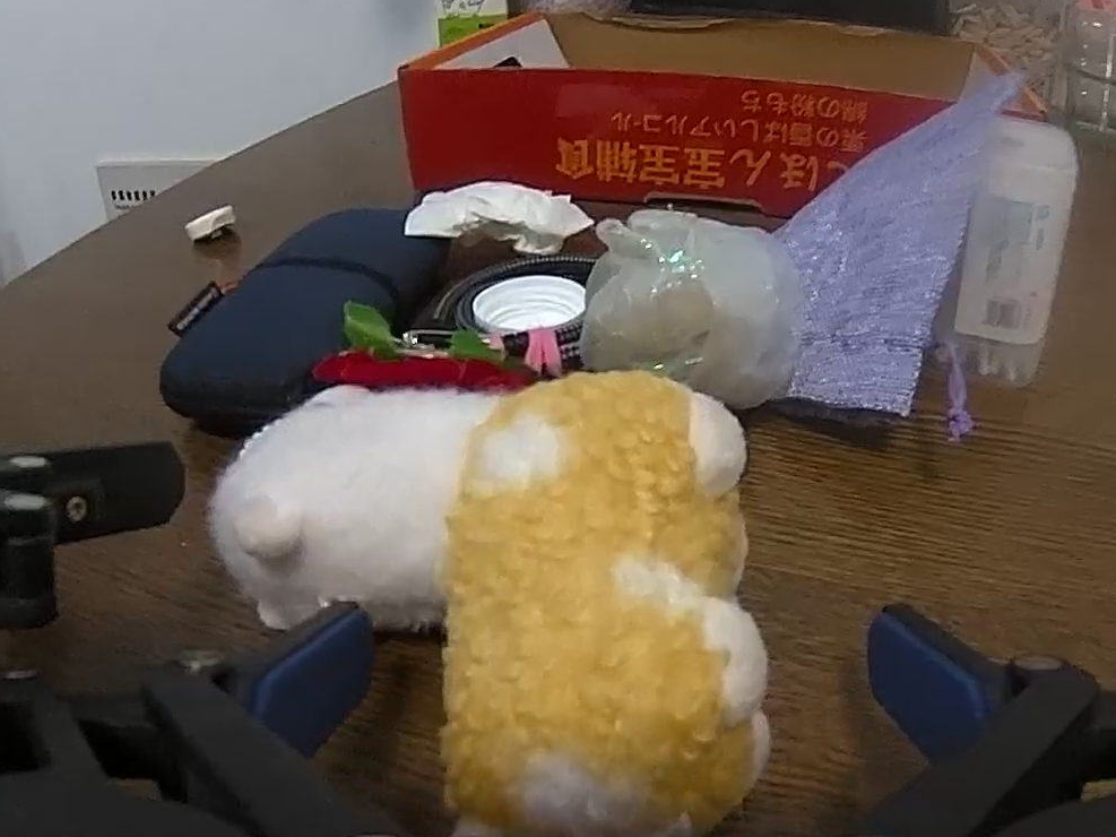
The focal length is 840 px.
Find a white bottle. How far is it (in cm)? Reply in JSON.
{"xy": [1009, 258], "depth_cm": 25.0}
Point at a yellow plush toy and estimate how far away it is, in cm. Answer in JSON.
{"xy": [607, 666], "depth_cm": 12.4}
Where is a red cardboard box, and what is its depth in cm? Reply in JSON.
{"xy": [632, 110], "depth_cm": 38.7}
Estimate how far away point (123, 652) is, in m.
0.18
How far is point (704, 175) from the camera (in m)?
0.40
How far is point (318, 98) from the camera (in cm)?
98.4
